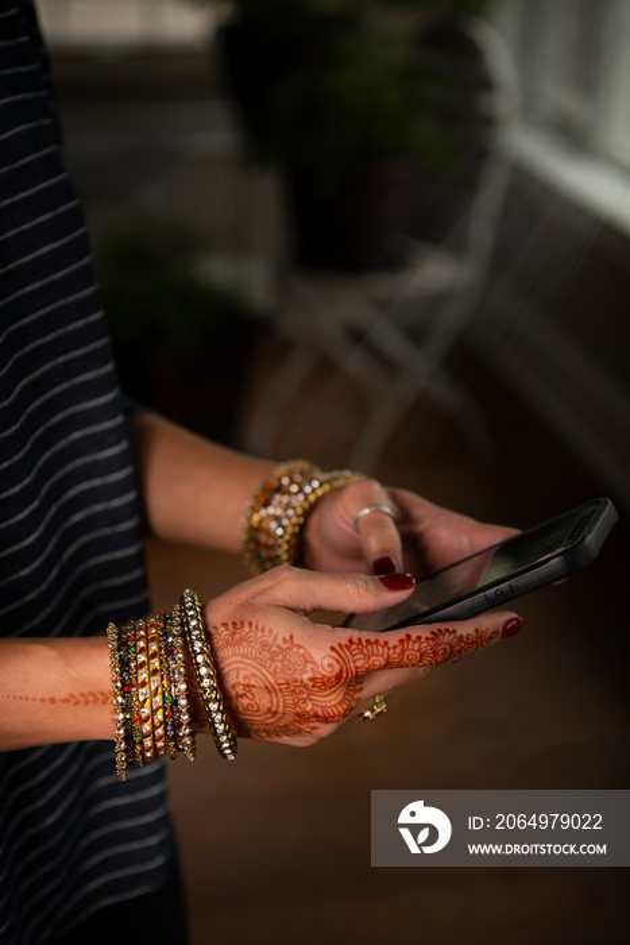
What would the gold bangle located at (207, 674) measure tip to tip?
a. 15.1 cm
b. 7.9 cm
b. 7.9 cm
